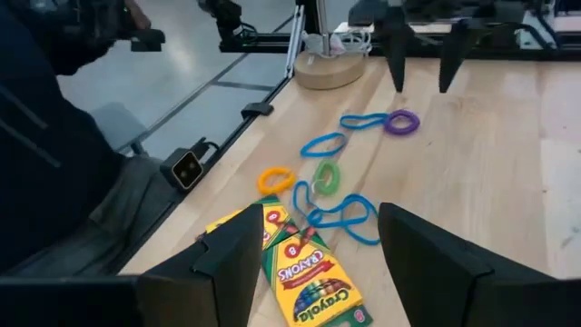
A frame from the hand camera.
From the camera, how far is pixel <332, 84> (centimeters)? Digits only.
55.7
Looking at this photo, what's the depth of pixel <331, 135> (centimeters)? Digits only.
45.8
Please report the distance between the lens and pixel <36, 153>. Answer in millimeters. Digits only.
483
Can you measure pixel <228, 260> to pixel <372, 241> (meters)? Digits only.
0.278
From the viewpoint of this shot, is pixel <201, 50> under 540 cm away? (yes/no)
yes
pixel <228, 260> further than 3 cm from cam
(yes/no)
yes
